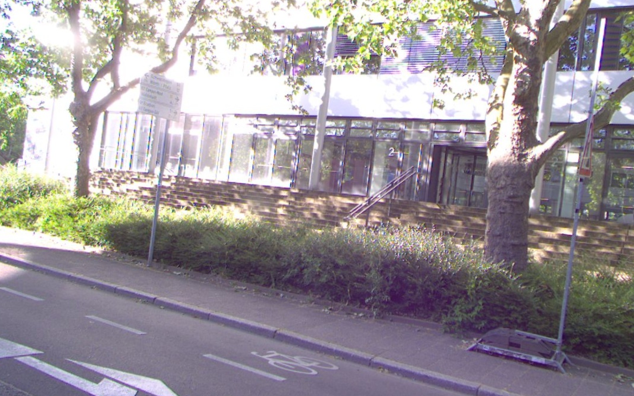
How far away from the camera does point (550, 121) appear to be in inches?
650

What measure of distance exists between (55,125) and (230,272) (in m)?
22.2

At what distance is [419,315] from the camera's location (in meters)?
8.67

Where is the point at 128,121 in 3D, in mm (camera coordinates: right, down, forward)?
(-10275, -3975, 32328)

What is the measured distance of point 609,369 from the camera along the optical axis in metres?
7.10

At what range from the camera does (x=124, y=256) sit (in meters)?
12.0

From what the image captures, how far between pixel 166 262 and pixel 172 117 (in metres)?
2.72

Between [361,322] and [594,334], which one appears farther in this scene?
[361,322]

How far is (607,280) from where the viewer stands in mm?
9071

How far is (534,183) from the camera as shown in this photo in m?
8.62

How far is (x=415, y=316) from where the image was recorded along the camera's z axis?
28.4ft

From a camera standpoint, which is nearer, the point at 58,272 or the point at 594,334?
the point at 594,334

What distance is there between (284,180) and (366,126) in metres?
5.16

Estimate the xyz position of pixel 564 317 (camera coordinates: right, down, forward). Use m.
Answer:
(3.00, 1.39, 7.04)

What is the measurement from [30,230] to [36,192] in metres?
2.08

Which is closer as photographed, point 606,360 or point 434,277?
point 606,360

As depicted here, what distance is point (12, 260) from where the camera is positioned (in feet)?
35.0

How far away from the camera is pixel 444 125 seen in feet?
89.4

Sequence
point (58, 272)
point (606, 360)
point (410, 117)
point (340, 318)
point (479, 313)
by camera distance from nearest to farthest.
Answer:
point (606, 360), point (479, 313), point (340, 318), point (58, 272), point (410, 117)

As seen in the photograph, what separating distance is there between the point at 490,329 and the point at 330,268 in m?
2.60

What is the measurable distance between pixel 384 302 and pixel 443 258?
1127 mm

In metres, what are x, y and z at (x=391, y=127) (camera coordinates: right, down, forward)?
(3.16, -2.87, 24.74)

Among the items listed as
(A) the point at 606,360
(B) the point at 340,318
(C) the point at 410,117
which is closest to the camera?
(A) the point at 606,360
